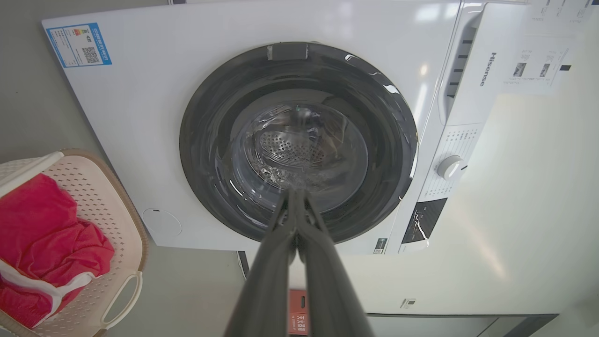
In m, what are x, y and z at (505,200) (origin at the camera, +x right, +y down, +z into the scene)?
(0.790, 0.155, 0.835)

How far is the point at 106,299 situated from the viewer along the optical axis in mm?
408

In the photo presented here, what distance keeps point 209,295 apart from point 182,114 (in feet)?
3.18

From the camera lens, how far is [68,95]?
44.4 cm

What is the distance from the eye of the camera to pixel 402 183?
1.573 ft

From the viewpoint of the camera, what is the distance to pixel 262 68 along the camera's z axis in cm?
38.2

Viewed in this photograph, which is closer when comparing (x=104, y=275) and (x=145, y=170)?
(x=104, y=275)

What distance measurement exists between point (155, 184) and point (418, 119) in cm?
60.6

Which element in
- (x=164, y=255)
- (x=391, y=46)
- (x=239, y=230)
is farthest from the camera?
(x=164, y=255)

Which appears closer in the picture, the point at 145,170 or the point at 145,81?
the point at 145,81

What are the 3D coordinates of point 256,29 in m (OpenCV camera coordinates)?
(-0.066, -0.209, 0.364)

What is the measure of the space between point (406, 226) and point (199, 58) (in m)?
0.60

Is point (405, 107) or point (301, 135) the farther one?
point (301, 135)

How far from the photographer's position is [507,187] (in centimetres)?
80.2

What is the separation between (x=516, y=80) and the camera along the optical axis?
399 millimetres

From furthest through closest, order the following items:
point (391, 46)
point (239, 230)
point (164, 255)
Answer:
point (164, 255) > point (239, 230) > point (391, 46)

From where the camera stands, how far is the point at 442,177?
48.4cm

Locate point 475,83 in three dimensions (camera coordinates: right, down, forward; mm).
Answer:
(314, -136, 392)

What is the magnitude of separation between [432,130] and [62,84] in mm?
737

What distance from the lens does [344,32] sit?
358 mm

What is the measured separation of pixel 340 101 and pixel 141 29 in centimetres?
36.1

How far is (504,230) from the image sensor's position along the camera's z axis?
0.93 meters

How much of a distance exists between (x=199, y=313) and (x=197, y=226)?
2.015 ft
